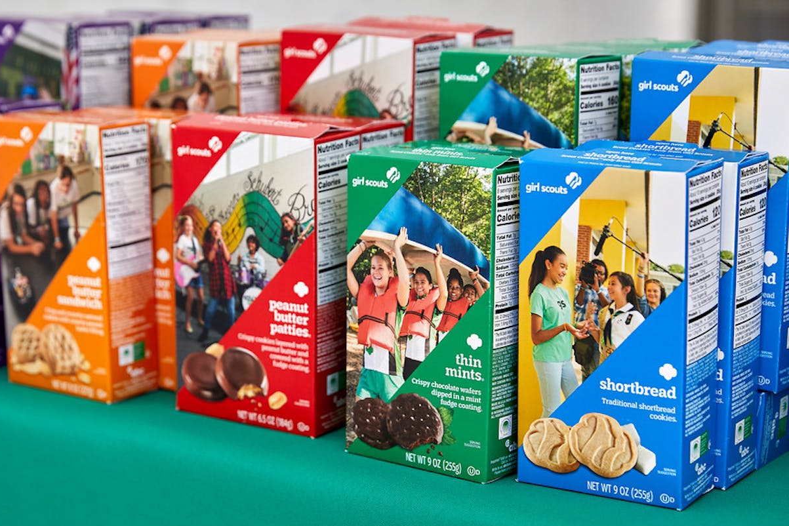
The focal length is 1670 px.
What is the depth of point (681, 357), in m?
0.90
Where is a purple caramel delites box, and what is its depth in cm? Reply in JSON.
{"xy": [58, 60], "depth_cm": 128.1}
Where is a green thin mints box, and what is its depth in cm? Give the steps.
Location: (433, 306)
Endpoints: (430, 141), (439, 471)
Apparent size = sqrt((439 - 430)^2 + (471 - 141)^2) = 330 px
Physical size: about 19.4 cm
Depth = focal length * physical size / apparent size = 1670 * 19.4 / 330 = 98.2 cm
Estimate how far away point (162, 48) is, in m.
1.24
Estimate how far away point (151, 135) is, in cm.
113.8
